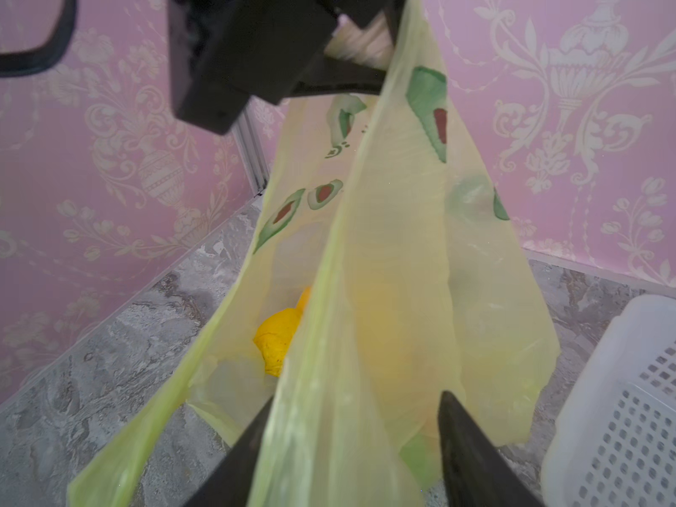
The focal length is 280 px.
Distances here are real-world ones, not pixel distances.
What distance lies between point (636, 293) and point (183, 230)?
813mm

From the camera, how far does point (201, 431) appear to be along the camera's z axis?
0.349 m

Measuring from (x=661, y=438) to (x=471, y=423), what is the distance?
389mm

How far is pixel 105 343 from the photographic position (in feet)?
1.478

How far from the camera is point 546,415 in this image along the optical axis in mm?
306

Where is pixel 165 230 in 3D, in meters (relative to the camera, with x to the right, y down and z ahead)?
(-0.338, -0.043, 0.593)

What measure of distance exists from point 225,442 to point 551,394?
380 millimetres

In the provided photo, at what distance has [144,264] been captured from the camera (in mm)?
577

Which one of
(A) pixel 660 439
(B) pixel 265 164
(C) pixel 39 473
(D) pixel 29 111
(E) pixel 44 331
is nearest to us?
(A) pixel 660 439

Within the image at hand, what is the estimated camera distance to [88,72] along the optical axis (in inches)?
16.90

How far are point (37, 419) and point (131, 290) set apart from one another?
0.737ft

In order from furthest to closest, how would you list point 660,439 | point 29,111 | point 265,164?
point 265,164, point 29,111, point 660,439

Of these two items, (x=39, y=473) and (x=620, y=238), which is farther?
(x=620, y=238)

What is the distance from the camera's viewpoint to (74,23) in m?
0.110

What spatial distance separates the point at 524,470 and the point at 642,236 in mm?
371

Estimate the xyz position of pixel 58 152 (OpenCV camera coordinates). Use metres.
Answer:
(-0.390, -0.134, 0.428)

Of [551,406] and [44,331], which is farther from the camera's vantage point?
[44,331]

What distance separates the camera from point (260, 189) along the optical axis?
0.748 meters

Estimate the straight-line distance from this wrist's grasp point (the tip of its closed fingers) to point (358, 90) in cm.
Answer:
12.2

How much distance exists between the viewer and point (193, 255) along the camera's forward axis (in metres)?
0.563

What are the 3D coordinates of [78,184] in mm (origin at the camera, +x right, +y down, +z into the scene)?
(-388, -98, 459)

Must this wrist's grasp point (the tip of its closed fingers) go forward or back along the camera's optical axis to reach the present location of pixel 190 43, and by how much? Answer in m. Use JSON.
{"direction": "back", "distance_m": 0.024}

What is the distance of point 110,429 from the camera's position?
1.195ft

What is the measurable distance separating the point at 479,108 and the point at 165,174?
1.841 feet

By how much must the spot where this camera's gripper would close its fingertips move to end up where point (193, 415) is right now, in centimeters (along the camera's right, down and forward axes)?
(-17.8, 13.5, 26.7)

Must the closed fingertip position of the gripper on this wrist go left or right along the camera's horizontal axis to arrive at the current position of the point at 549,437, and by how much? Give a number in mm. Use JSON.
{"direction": "right", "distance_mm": 222}
